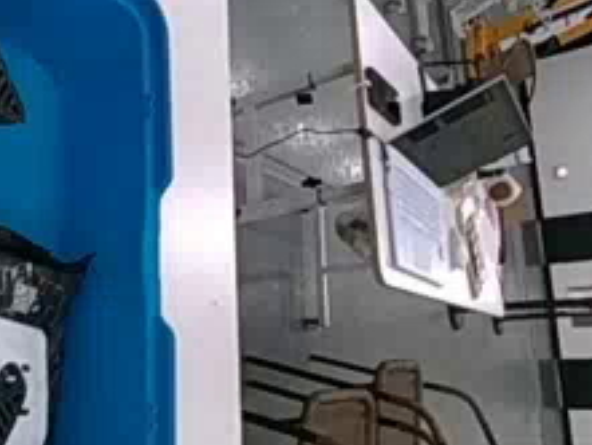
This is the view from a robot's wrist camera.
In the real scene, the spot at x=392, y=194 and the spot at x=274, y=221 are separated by 1.12 m, point to point.
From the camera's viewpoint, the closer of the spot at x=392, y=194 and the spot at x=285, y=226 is the spot at x=392, y=194.
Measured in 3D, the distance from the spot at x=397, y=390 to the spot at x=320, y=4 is 1.96 m.
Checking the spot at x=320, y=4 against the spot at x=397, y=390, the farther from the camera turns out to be the spot at x=320, y=4.
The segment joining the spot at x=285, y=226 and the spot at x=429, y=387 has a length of 0.79 m.
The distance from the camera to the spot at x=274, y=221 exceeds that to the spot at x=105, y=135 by 1.87 m.
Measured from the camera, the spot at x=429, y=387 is 2.10 m away.
